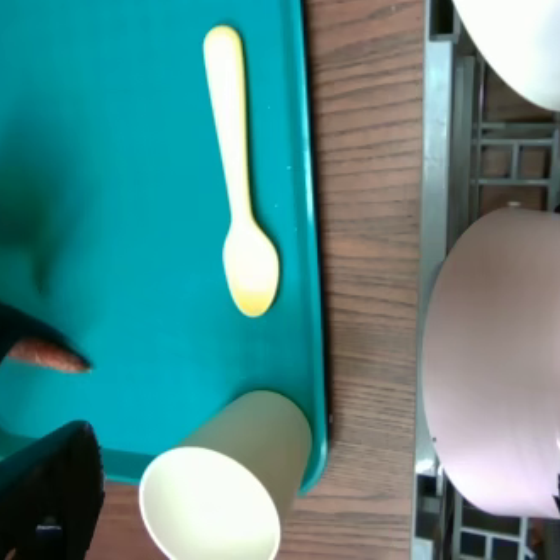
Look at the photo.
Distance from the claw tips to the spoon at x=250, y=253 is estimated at 225 millimeters.
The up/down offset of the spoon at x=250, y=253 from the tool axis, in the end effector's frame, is 59 millimeters down.
